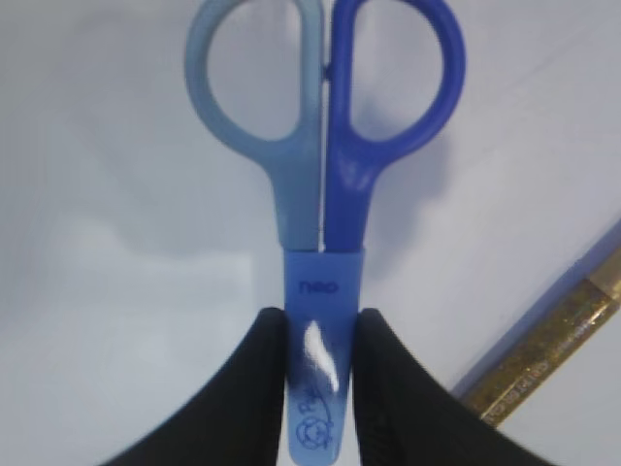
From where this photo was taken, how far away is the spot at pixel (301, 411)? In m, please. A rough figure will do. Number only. 0.11
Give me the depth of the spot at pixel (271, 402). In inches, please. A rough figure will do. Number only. 3
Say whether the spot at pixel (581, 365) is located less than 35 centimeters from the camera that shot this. yes
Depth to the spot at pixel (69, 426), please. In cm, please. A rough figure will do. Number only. 19
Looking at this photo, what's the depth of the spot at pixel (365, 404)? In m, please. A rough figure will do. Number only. 0.10
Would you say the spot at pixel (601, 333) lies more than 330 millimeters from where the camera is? no
